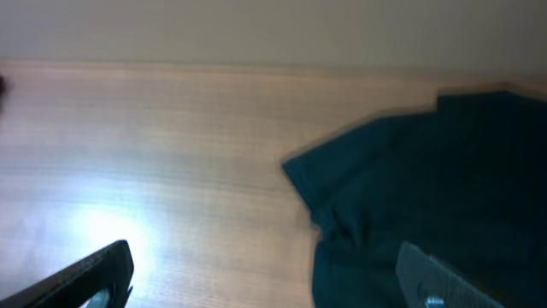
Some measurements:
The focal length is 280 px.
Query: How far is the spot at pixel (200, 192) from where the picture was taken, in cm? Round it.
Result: 39cm
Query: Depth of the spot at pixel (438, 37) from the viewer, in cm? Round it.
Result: 40cm
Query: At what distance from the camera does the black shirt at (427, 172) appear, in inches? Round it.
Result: 14in
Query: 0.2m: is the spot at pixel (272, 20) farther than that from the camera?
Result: yes
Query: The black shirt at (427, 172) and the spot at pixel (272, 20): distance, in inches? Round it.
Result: 12in
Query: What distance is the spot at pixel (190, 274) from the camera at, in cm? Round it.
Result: 33cm
